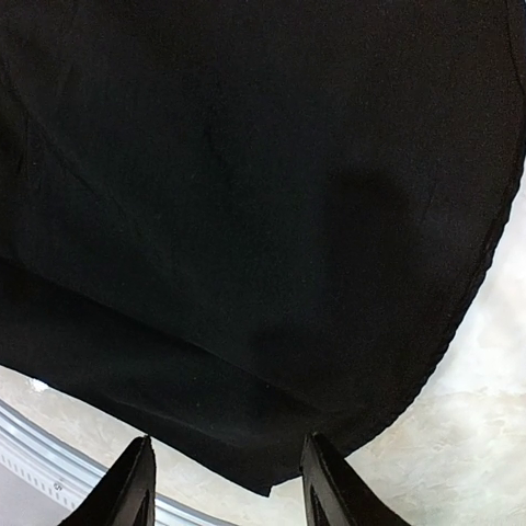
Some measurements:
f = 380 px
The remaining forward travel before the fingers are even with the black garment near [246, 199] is 12.1 centimeters.
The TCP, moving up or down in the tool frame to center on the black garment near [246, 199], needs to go 3.7 centimeters up.
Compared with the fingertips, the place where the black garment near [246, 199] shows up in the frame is higher.
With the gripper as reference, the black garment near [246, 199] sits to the right.
